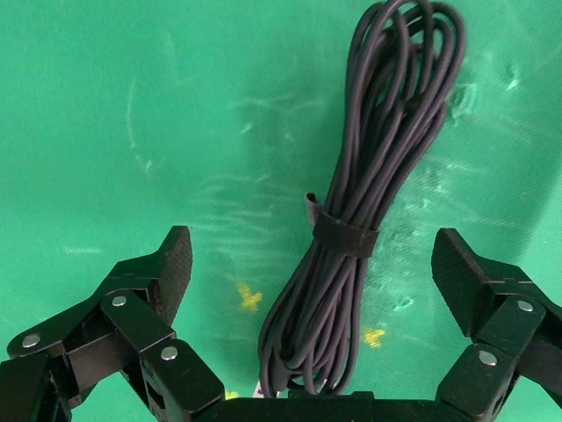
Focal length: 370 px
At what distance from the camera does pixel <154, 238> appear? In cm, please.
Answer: Depth: 20.3 centimeters.
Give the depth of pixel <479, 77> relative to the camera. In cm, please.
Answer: About 15.0 centimeters from the camera.
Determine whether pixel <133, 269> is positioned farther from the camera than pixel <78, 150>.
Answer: No.
